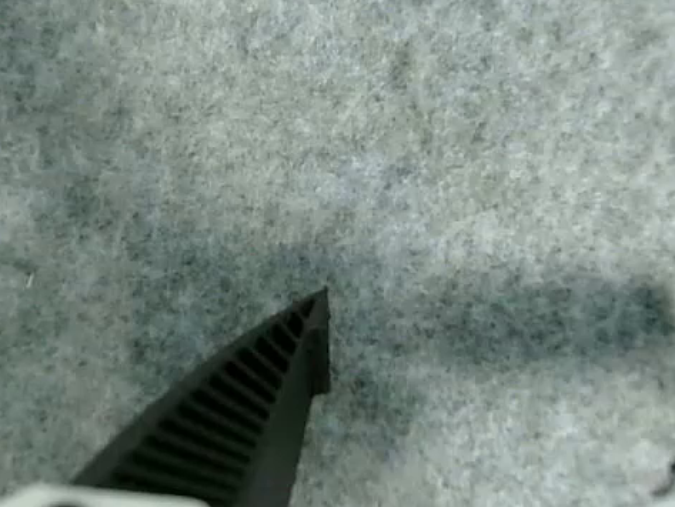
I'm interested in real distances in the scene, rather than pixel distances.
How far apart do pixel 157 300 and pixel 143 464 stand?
5.5cm

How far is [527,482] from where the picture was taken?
0.13 m

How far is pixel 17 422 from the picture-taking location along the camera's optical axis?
0.14 m

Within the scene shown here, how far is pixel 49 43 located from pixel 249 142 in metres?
0.05

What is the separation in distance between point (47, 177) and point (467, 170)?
91mm

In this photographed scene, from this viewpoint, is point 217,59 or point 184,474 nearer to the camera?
point 184,474

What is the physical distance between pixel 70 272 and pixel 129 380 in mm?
27

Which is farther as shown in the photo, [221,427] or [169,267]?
[169,267]

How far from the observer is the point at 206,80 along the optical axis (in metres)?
0.14

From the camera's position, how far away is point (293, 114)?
13.3 centimetres

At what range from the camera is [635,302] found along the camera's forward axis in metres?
0.12

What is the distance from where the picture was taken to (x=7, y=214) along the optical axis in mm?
145

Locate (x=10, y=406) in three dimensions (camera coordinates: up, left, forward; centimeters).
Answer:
(-3.3, 7.1, 14.6)

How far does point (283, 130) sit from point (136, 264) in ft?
0.14

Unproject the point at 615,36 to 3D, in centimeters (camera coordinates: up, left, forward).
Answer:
(4.2, -5.4, 12.1)

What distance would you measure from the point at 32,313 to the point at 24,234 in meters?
0.02

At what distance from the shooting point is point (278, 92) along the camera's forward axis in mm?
133

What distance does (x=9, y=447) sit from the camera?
0.15 m

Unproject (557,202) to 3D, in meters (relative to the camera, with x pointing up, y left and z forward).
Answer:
(0.010, -0.043, 0.124)

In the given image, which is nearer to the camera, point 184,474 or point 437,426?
point 184,474

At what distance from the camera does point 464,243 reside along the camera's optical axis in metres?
0.13
